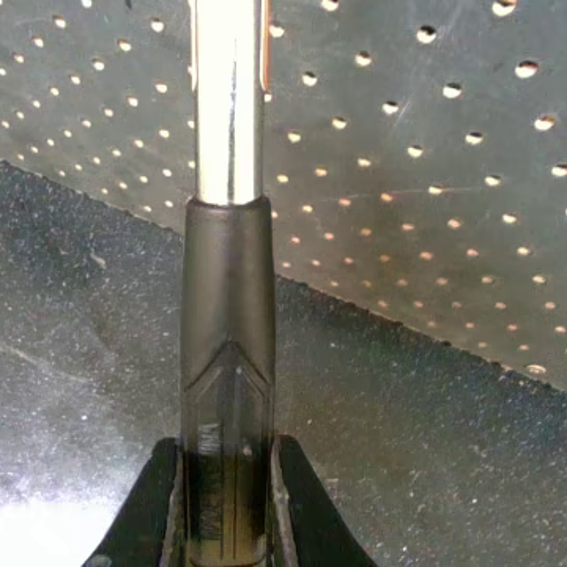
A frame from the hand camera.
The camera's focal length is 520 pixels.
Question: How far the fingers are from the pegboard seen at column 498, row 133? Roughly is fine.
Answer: 12 cm

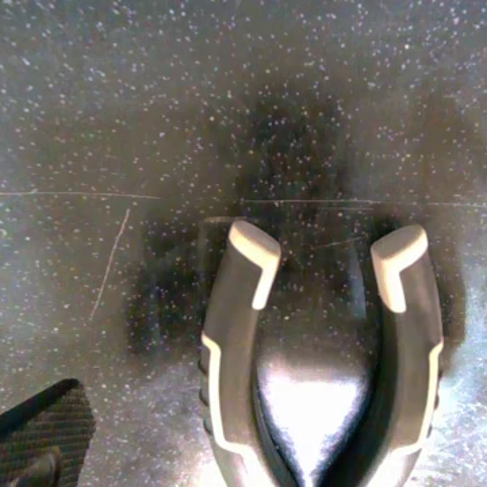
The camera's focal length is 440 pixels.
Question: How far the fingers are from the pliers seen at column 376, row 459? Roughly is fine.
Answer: 3 cm

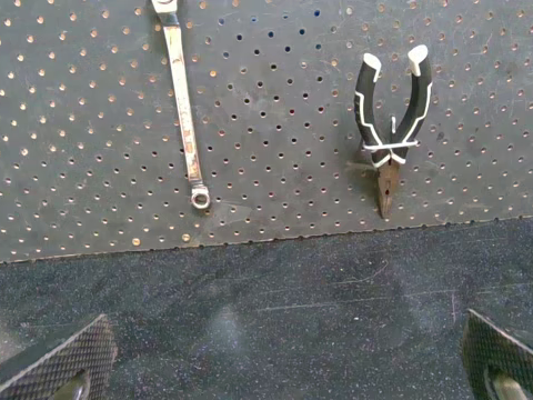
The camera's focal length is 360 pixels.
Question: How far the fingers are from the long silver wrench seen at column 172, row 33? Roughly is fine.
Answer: 27 cm

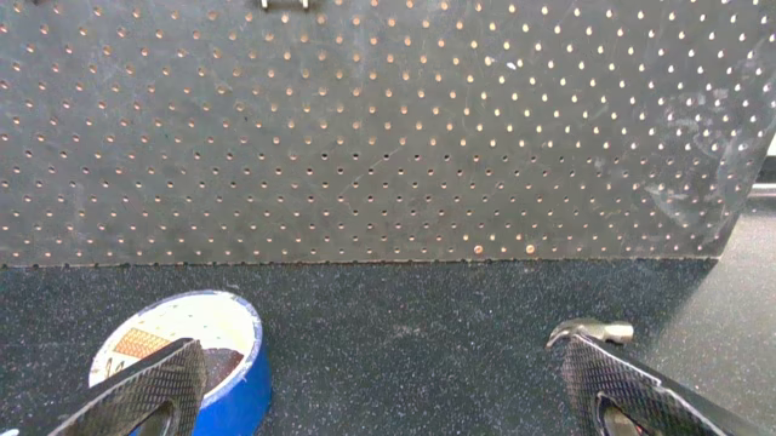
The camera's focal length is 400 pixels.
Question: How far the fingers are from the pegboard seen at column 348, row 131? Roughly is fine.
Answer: 24 cm

